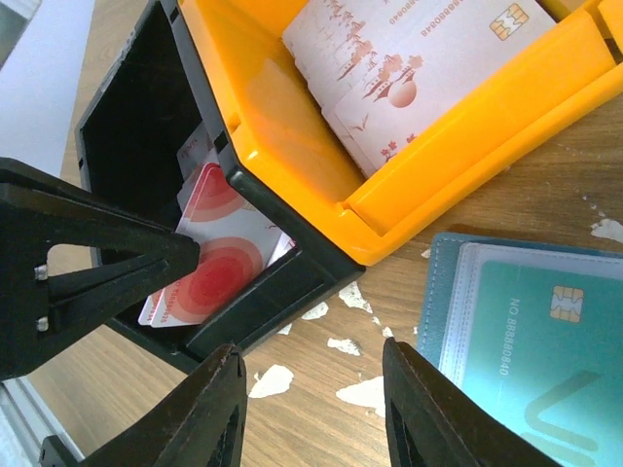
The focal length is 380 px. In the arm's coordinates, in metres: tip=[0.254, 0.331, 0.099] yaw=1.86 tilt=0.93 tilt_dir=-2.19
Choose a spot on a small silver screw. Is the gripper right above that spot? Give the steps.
Small silver screw: pixel (42, 323)
Going straight down, the gripper lands at: (436, 347)
Gap right in the picture: about -0.099 m
Gap up in the picture: about 0.010 m
Picture right, in the arm's axes = (cos(yaw), sin(yaw)) = (cos(1.86), sin(1.86)) = (-0.285, 0.958)
Picture up, in the arm's axes = (-sin(yaw), cos(yaw)) = (-0.958, -0.285)
Move = gap right * picture right + gap up * picture up = -0.099 * (-0.285, 0.958) + 0.010 * (-0.958, -0.285) = (0.019, -0.098) m
Target = tip + move = (0.254, 0.331) + (0.019, -0.098) = (0.273, 0.233) m
Distance to move = sqrt(0.019^2 + (-0.098)^2) = 0.100 m
Lined up (within 0.02 m)? 0.100 >= 0.02, so no
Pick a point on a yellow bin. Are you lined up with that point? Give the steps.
Yellow bin: pixel (568, 73)
Going straight down, the gripper lands at: (436, 347)
Gap right in the picture: about 0.060 m
Gap up in the picture: about 0.082 m
Picture right, in the arm's axes = (cos(yaw), sin(yaw)) = (cos(1.86), sin(1.86)) = (-0.285, 0.958)
Picture up, in the arm's axes = (-sin(yaw), cos(yaw)) = (-0.958, -0.285)
Move = gap right * picture right + gap up * picture up = 0.060 * (-0.285, 0.958) + 0.082 * (-0.958, -0.285) = (-0.096, 0.034) m
Target = tip + move = (0.254, 0.331) + (-0.096, 0.034) = (0.158, 0.365) m
Distance to move = sqrt((-0.096)^2 + 0.034^2) = 0.102 m
Lined up (within 0.02 m)? 0.102 >= 0.02, so no
